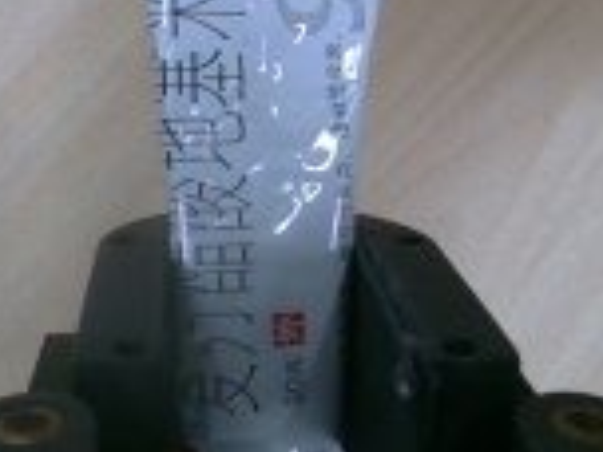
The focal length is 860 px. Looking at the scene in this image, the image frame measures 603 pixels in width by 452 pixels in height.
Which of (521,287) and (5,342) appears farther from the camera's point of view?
(521,287)

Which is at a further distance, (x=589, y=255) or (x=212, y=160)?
(x=589, y=255)

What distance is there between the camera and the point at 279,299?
94 millimetres

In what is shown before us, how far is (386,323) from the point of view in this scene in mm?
86

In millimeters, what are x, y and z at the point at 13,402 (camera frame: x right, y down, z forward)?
(-25, 15, 71)

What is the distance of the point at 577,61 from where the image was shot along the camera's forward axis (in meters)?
0.174

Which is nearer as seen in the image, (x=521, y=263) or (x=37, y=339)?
(x=37, y=339)

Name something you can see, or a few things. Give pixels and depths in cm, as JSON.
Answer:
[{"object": "ointment tube", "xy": [251, 156], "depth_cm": 9.1}]

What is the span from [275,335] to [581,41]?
10.8 centimetres

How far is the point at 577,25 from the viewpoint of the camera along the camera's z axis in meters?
0.173

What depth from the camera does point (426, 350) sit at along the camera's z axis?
79mm

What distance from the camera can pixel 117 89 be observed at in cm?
14.8

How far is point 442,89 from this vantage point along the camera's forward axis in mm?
166

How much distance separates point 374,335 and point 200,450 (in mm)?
23

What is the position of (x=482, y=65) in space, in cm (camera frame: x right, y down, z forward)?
(3.3, -3.0, 16.8)

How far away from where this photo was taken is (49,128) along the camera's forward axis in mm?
145

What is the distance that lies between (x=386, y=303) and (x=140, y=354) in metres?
0.026
